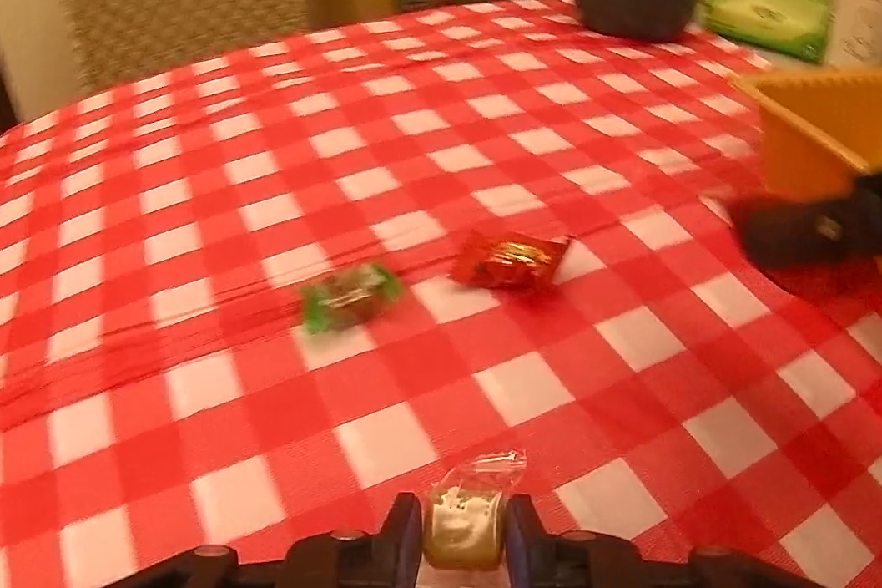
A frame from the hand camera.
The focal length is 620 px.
Can you estimate how long the green candy located at (350, 296) is? 0.042 m
Can you estimate how long the red-and-gold candy located at (512, 259) is? 0.044 m
Set the gripper width for the red-and-gold candy located at (512, 259): how wide is it? 0.025 m
